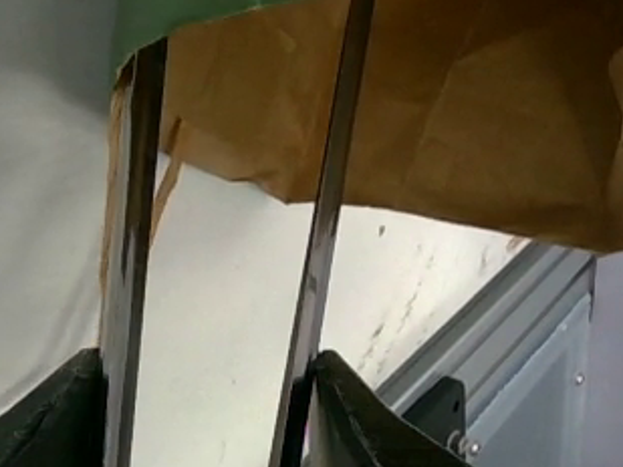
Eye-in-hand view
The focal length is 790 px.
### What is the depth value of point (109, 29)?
0.215 metres

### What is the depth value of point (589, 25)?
0.207 metres

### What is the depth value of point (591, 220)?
0.210 metres

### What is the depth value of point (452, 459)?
0.099 metres

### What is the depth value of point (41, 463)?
0.092 metres

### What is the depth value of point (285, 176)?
0.272 metres

